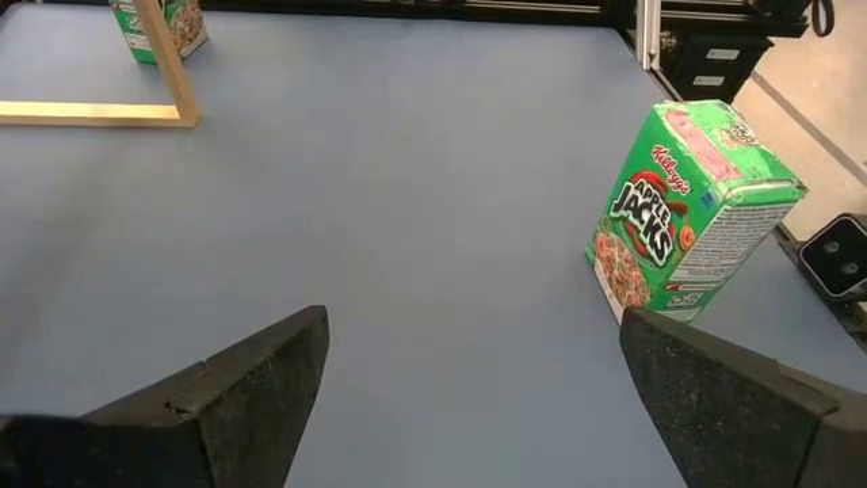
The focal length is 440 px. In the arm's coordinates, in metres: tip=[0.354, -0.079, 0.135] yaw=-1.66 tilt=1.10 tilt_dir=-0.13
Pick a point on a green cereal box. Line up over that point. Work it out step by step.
Green cereal box: at (706, 191)
Spot straight below the gripper: (432, 486)
Gap right in the picture: about 0.112 m
Gap up in the picture: about 0.091 m
Picture right, in the arm's axes = (cos(yaw), sin(yaw)) = (cos(-1.66), sin(-1.66)) = (-0.089, -0.996)
Picture up, in the arm's axes = (-sin(yaw), cos(yaw)) = (0.996, -0.089)
Move = gap right * picture right + gap up * picture up = 0.112 * (-0.089, -0.996) + 0.091 * (0.996, -0.089) = (0.081, -0.120) m
Target = tip + move = (0.354, -0.079) + (0.081, -0.120) = (0.435, -0.199) m
Distance to move = sqrt(0.081^2 + (-0.120)^2) = 0.145 m
Lined up before the move (within 0.02 m)? 0.145 >= 0.02, so no
